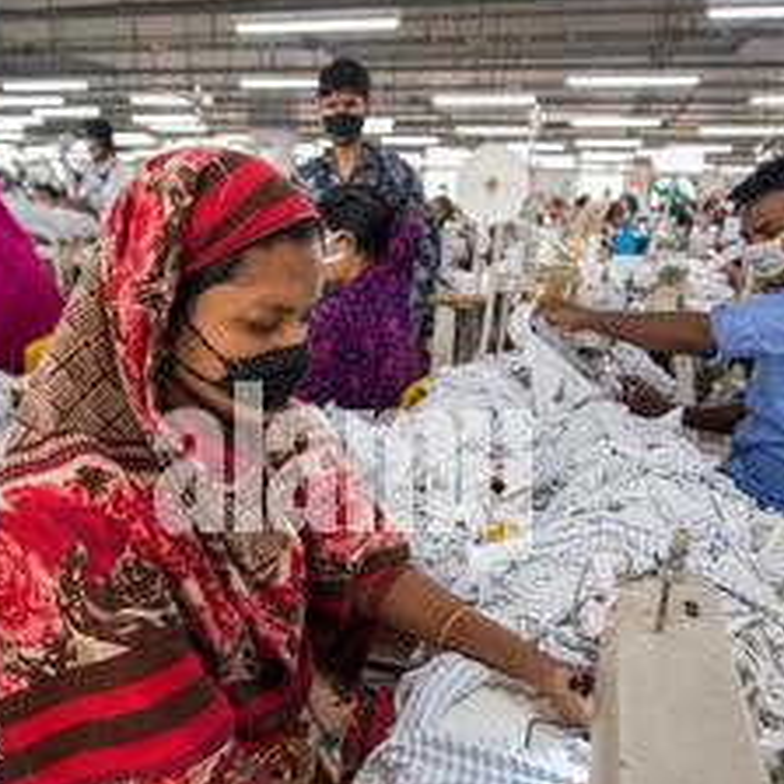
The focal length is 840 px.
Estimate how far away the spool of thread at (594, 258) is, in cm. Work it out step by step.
Opposite edges: (596, 235), (593, 282)
True size ≈ 36.5 cm
Size in pixels = √((596 - 593)² + (282 - 235)²) = 47 px
Distance = focal length · true size / size in pixels = 840 · 36.5 / 47 = 652.3 cm
